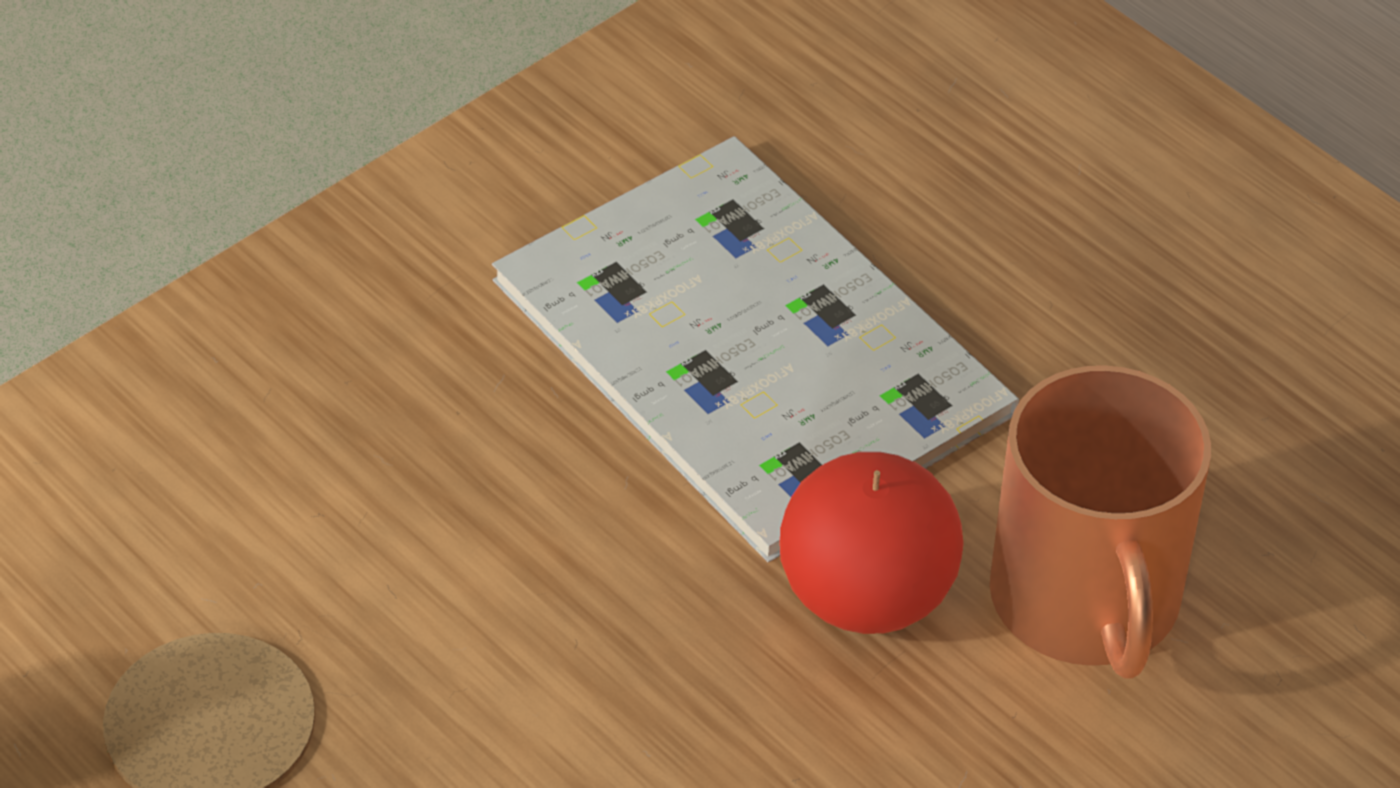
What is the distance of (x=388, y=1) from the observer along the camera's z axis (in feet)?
10.07

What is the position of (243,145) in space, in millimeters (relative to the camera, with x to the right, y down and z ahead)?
(-404, -220, 2944)

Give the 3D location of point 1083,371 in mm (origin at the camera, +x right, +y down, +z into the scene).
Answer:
(162, -10, 1408)

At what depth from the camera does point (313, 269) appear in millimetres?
1577

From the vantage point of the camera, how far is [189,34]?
3037 mm

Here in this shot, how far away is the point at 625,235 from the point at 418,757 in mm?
305

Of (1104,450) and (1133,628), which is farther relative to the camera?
(1104,450)

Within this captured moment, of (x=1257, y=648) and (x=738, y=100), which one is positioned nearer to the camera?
(x=1257, y=648)

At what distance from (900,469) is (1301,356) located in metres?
0.25

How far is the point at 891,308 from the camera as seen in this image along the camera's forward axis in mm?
1550

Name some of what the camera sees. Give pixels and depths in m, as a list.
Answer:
- book [748,336]: 1.537 m
- mug [1086,557]: 1.376 m

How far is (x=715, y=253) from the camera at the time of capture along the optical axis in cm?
157.2

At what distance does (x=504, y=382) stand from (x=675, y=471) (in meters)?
0.10

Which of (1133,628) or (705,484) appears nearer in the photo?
(1133,628)

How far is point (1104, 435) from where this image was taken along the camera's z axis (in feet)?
4.72

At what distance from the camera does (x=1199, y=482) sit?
4.491 feet

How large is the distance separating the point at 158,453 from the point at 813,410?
11.67 inches

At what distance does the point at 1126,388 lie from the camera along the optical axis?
1.42 m
